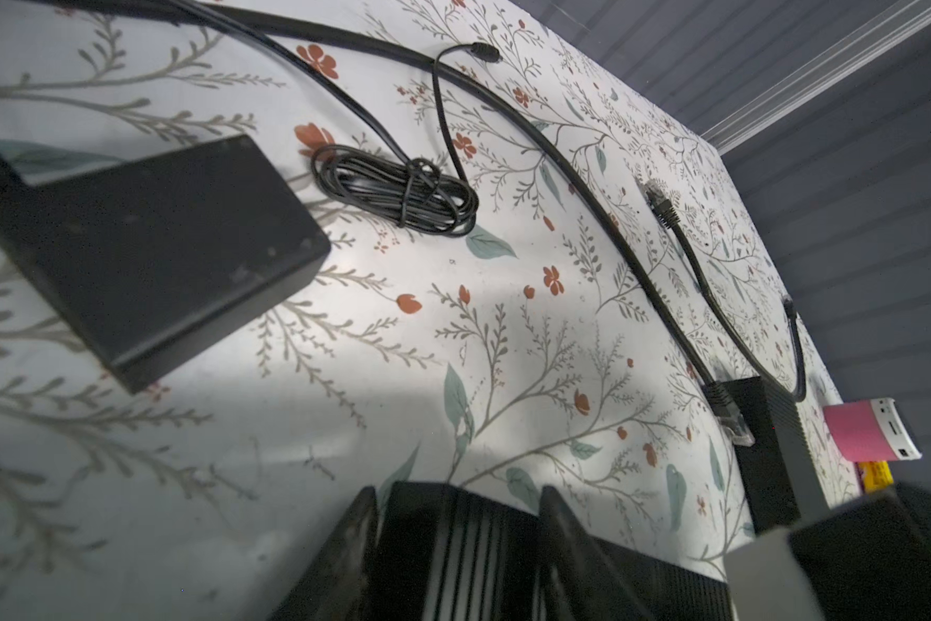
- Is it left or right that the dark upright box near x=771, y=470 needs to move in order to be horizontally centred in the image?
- left
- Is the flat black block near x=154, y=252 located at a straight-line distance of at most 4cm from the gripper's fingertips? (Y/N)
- N
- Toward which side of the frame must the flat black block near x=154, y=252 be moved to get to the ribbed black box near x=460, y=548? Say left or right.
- right
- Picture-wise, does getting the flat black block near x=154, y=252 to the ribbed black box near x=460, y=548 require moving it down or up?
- down
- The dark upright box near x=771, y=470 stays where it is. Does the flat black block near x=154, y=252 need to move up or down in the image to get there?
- down
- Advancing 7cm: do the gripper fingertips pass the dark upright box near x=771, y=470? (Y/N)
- N
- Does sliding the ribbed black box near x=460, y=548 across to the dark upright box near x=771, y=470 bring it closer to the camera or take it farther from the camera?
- farther
